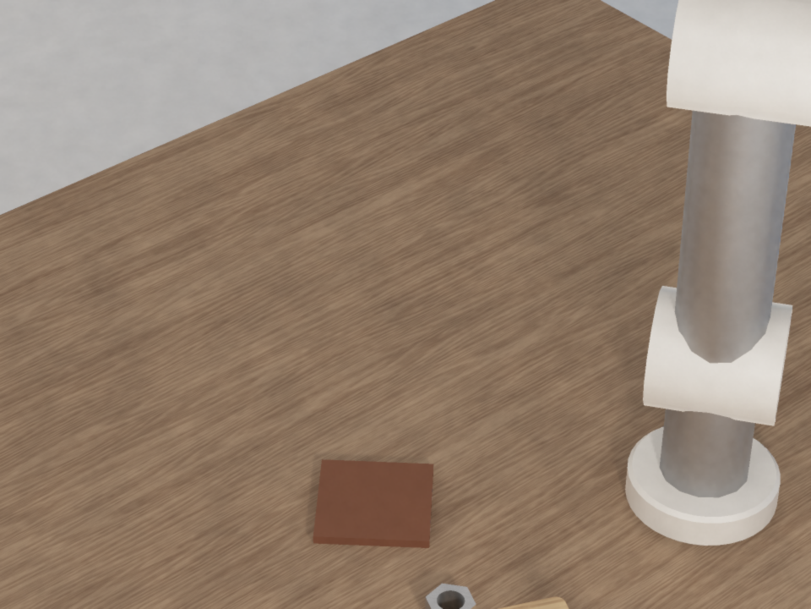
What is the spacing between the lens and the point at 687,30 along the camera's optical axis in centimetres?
172.7

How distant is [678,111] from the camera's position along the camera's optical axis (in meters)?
2.648

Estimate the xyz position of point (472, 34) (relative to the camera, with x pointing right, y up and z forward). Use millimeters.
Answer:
(81, 327, 2778)

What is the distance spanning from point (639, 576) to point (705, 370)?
20.2cm

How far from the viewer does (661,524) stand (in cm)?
207.0

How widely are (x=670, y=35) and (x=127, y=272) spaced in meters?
2.154

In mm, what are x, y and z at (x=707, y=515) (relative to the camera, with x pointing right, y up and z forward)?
(270, -188, 2052)

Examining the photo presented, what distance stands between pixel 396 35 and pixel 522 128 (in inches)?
68.55

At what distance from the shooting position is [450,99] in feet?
8.732

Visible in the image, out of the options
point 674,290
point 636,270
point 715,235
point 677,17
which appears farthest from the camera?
point 636,270

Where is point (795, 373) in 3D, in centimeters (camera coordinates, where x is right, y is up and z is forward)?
(38.6, -6.8, 226.9)

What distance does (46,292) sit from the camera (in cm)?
235.9

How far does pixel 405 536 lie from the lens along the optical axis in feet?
6.770

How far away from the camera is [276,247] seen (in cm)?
242.6

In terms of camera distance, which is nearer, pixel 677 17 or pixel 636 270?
pixel 677 17

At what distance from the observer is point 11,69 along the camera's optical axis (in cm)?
420.5

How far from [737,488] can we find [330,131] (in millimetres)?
747

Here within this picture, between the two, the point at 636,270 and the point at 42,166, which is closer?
the point at 636,270

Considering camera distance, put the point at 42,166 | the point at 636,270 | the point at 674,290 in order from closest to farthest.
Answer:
the point at 674,290
the point at 636,270
the point at 42,166

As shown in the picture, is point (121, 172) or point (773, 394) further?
point (121, 172)

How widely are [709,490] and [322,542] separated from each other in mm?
351

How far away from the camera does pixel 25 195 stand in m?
3.886

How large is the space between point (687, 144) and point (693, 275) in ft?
2.298
